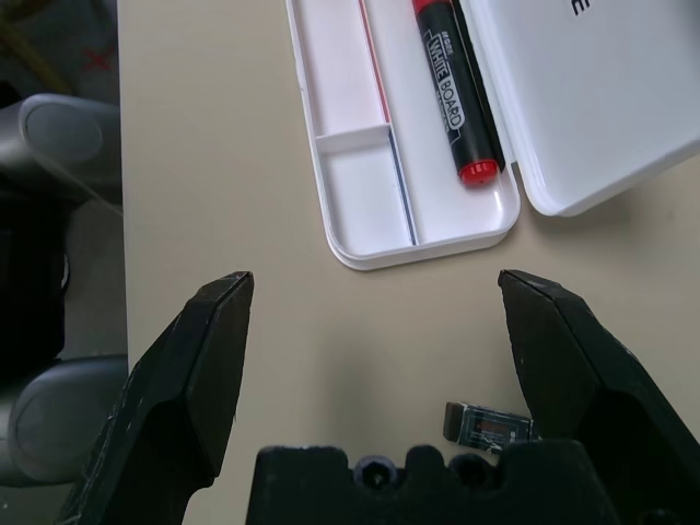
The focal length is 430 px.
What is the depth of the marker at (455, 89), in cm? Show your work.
True size: about 1.7 cm
Edges: (438, 95), (473, 84)
Size in pixels = sqrt((473 - 438)^2 + (95 - 84)^2) = 37 px
Depth = focal length * true size / size in pixels = 430 * 1.7 / 37 = 19.8 cm
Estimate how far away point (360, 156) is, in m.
0.207
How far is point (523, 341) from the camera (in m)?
0.109
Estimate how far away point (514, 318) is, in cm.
11.4
